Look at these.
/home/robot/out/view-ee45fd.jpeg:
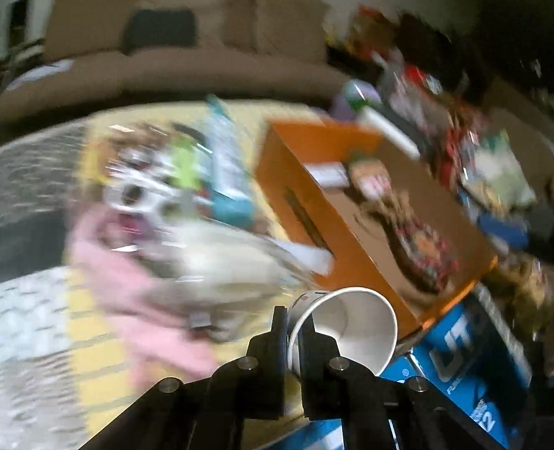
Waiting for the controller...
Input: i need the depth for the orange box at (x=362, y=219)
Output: 14.8 inches
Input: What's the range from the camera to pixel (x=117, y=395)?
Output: 5.6 inches
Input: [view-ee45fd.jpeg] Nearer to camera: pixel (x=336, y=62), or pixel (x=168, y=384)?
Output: pixel (x=168, y=384)
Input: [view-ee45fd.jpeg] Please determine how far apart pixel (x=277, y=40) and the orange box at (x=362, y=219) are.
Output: 56.4 inches
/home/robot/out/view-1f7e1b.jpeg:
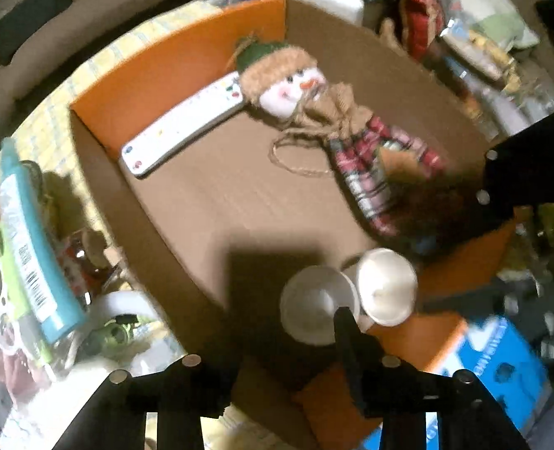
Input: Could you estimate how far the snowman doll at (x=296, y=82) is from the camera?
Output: 8.1 inches
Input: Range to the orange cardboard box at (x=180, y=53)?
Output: 7.2 inches
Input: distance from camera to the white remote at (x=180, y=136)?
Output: 8.4 inches
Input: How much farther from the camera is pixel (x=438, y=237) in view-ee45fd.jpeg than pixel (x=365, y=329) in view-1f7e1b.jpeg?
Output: 6.6 inches
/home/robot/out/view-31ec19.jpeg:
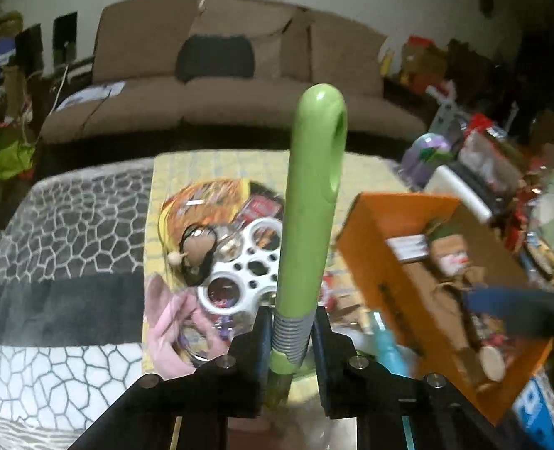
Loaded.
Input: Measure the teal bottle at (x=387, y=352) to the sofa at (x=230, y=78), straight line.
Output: 47.5 inches
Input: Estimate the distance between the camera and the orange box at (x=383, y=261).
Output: 10.1 inches
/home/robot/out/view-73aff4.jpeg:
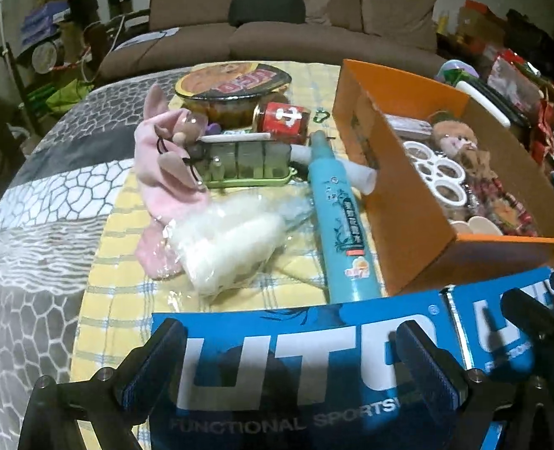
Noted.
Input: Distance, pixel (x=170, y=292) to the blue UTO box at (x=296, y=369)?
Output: 4.8 inches
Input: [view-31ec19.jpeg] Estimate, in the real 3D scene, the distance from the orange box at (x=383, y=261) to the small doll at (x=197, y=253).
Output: 7.4 inches
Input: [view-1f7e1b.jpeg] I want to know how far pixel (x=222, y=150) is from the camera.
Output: 9.1 inches
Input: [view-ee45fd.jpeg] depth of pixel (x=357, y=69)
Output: 51.9 inches
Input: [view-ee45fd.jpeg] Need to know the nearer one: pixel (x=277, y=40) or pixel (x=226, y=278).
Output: pixel (x=226, y=278)
